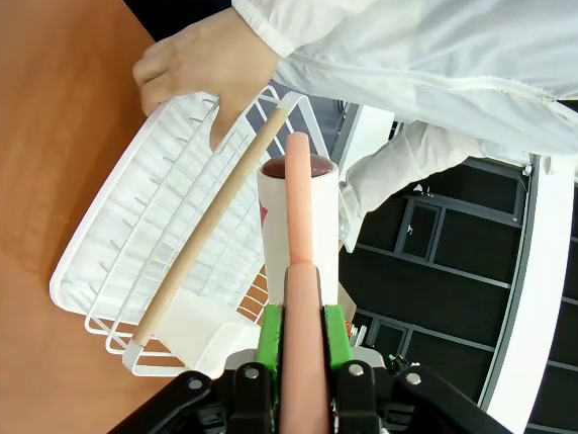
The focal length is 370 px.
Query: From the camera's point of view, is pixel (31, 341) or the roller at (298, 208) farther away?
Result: Pixel (31, 341)
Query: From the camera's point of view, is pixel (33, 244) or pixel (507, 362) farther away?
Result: Pixel (507, 362)
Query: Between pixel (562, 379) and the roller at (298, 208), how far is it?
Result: 553 cm
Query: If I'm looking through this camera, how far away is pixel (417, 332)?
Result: 444 cm
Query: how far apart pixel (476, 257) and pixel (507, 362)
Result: 149 cm
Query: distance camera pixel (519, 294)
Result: 408 cm
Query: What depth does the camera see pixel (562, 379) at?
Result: 363 cm
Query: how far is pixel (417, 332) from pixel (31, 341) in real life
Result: 477 cm
